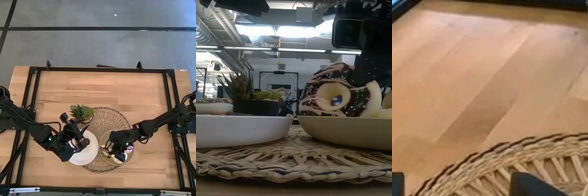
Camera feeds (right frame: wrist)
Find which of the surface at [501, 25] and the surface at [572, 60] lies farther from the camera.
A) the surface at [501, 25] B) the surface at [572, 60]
A
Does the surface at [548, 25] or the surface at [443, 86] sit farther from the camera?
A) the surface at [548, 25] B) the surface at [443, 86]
A
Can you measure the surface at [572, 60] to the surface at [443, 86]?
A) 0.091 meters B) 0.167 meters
B
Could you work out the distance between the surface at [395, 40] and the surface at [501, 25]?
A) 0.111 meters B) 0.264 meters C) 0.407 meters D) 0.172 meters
D
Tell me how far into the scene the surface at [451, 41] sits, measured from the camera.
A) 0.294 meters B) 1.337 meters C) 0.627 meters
C
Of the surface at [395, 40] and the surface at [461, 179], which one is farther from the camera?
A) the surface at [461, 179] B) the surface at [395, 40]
B
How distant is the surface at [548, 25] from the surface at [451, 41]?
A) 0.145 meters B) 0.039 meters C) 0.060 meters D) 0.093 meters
A
